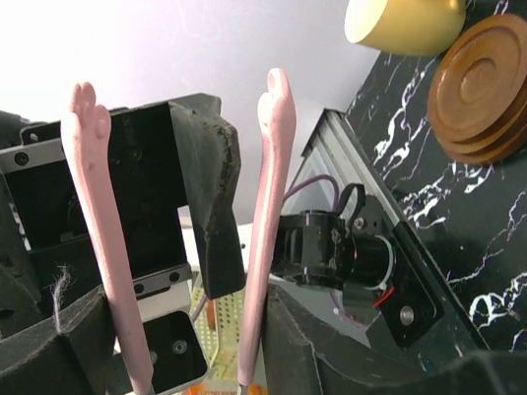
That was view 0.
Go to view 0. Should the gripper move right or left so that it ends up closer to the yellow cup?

Right

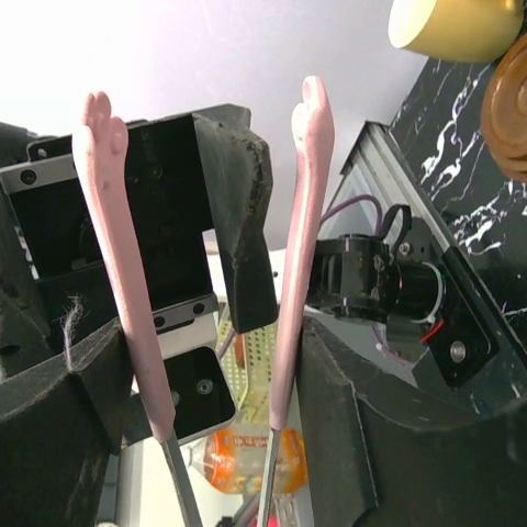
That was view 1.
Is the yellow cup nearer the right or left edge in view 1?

Right

